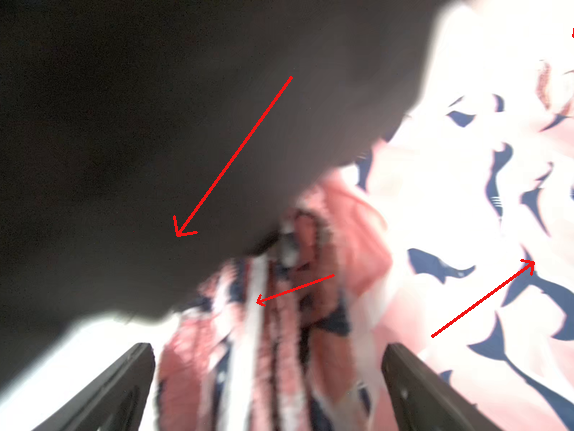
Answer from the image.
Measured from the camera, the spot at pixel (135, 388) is 3.1 in away.
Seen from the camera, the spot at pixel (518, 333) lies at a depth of 8.0 in.
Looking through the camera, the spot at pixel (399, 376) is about 3.5 in away.
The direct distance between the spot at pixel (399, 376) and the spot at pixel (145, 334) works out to 4.7 in.
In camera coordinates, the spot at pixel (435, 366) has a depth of 7.1 in.
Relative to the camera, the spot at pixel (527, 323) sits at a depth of 8.1 in.
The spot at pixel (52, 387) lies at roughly 4.0 in from the camera.
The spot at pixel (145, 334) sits 4.8 in from the camera.
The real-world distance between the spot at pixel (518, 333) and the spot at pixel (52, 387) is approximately 11.9 in.
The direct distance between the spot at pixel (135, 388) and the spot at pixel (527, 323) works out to 10.7 in.
